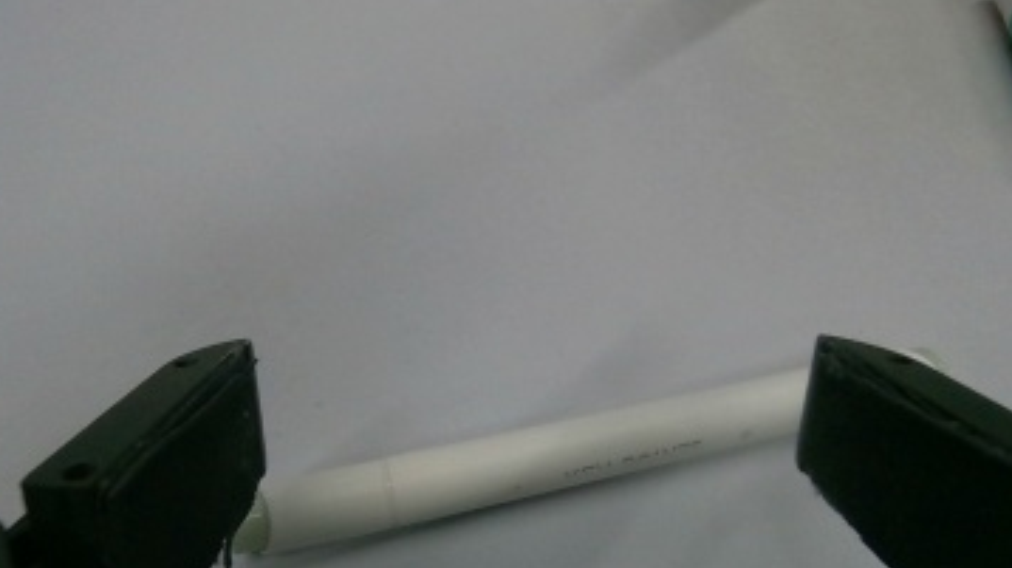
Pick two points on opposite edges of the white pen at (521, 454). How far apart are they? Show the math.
True size ≈ 1.2 cm
Edges: (516, 431), (530, 494)
Size in the image = √((530 − 516)² + (494 − 431)²) = 65 px
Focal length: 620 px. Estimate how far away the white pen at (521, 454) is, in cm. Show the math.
Distance = focal length × true size ÷ size in the image = 620 × 1.2 ÷ 65 = 11.4 cm
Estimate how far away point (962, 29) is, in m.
0.20
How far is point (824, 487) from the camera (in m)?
0.08
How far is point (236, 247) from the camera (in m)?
0.15
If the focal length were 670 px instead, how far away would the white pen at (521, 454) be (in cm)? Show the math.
Distance = focal length × true size ÷ size in the image = 670 × 1.2 ÷ 65 = 12.4 cm
